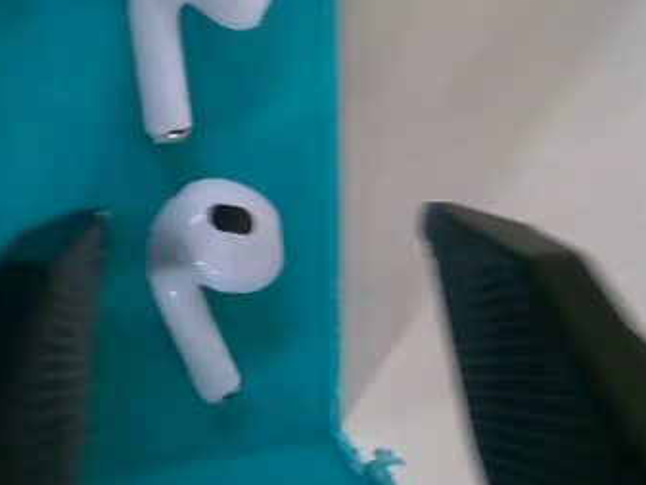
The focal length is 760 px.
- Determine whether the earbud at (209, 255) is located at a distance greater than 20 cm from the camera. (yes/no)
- No
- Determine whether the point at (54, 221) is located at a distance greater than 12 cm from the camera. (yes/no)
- No
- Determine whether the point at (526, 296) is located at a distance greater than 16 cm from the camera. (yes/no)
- No
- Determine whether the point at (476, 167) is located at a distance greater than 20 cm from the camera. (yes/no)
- No
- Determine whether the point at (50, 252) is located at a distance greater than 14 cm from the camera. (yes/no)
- No
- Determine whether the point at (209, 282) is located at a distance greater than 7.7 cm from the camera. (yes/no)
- Yes
